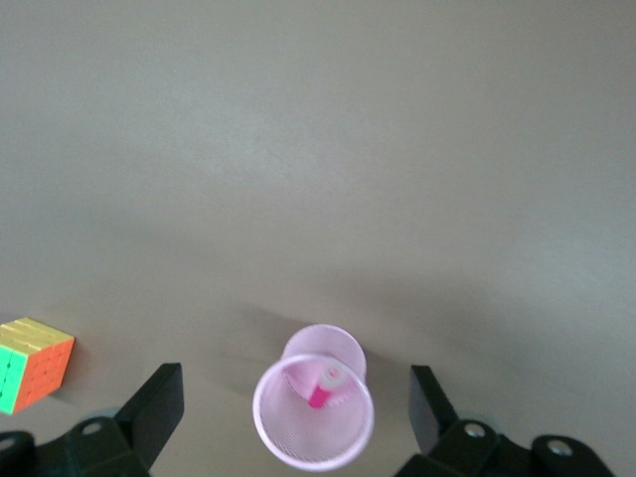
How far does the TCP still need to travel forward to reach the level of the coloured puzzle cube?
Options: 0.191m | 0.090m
0.191m
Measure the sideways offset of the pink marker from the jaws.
right by 0.017m
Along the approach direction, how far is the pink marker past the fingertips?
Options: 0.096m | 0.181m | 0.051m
0.181m
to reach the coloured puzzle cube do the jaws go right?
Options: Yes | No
No
